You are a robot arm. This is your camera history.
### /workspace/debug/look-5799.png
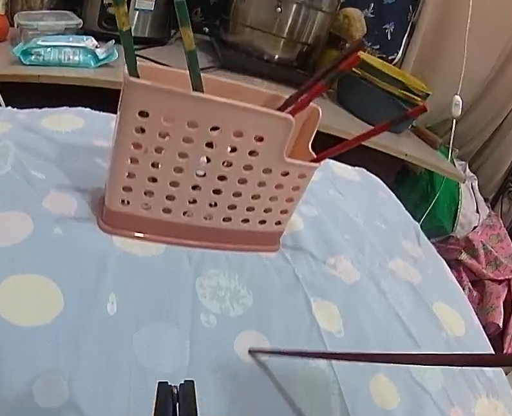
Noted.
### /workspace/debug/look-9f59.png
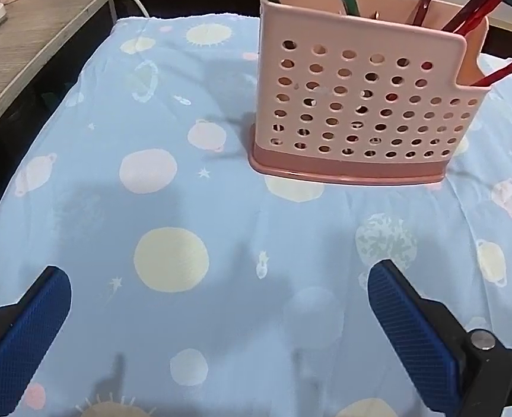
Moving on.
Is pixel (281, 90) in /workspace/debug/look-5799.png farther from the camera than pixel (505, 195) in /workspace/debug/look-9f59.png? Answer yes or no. yes
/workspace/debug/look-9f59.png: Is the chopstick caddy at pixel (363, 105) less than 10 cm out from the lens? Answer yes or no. no
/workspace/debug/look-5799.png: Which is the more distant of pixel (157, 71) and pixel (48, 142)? pixel (48, 142)
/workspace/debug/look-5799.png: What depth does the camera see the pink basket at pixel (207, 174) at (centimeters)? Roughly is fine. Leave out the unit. 33
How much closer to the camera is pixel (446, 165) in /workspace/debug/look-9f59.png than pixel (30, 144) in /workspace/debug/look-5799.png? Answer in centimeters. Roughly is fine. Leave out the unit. 12
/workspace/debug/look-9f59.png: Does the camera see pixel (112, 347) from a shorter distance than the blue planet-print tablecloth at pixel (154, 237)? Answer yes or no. yes
